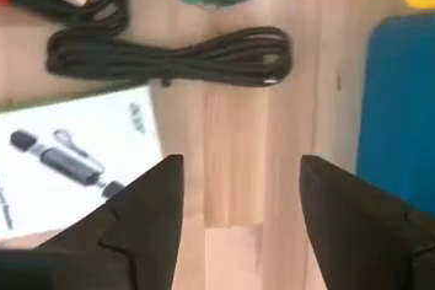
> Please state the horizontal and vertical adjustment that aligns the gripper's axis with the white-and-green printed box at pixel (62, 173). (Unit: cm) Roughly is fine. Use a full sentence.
The sideways and vertical offset from the gripper's axis to the white-and-green printed box at pixel (62, 173) is 10 cm to the left and 7 cm down.
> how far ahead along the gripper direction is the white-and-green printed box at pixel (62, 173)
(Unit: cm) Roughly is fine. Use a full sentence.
Ignoring sideways offset, the white-and-green printed box at pixel (62, 173) is ahead of the fingertips along the gripper's axis by 12 cm.
